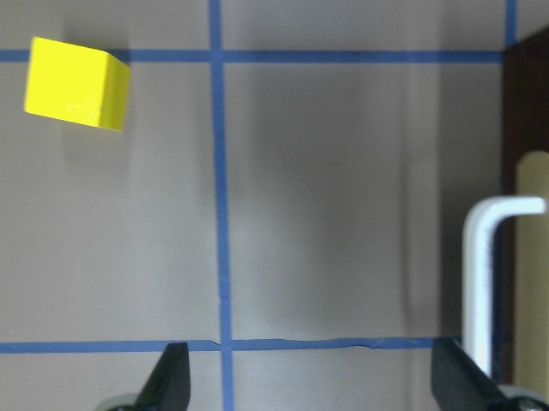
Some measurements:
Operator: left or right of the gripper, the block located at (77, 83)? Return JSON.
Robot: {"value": "left"}
